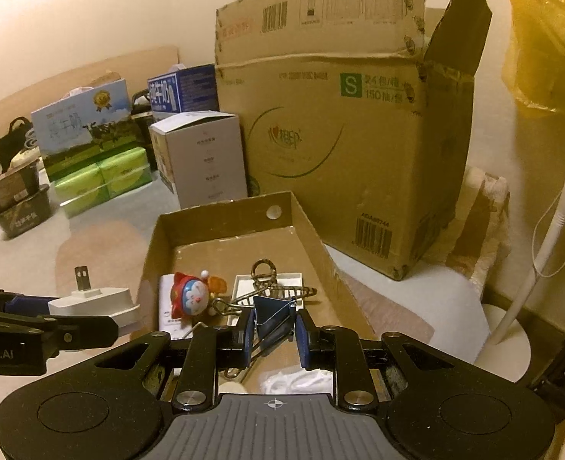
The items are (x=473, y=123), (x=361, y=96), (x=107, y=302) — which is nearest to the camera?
(x=107, y=302)

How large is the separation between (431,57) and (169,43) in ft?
6.445

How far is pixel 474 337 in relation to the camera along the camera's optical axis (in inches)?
12.04

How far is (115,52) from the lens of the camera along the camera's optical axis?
1336 mm

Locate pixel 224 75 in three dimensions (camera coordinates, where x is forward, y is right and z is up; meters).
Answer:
(0.457, -0.102, 0.280)

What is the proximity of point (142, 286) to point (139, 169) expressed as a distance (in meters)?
0.494

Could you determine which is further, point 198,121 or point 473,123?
point 473,123

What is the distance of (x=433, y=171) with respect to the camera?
1.024 feet

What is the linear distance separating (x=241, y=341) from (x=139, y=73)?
6.519 ft

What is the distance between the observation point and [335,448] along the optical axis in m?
0.040

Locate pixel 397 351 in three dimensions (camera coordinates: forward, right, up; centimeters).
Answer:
(7.4, 3.4, -3.5)

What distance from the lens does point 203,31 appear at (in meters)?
1.424

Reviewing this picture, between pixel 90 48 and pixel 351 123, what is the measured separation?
1.850 metres

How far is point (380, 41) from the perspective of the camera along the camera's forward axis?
237 millimetres

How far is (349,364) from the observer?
0.230 feet

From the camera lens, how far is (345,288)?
272 millimetres

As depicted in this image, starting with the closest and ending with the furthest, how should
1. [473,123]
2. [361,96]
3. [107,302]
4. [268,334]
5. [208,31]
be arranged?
[268,334], [107,302], [361,96], [473,123], [208,31]

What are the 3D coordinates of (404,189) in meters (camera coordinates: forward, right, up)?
(0.296, 0.136, 0.046)

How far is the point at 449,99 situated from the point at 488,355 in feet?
2.577

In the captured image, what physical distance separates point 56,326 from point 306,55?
36.5 centimetres

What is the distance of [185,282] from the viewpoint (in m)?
0.292

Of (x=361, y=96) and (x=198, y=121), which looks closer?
(x=361, y=96)

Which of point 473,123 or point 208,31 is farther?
point 208,31
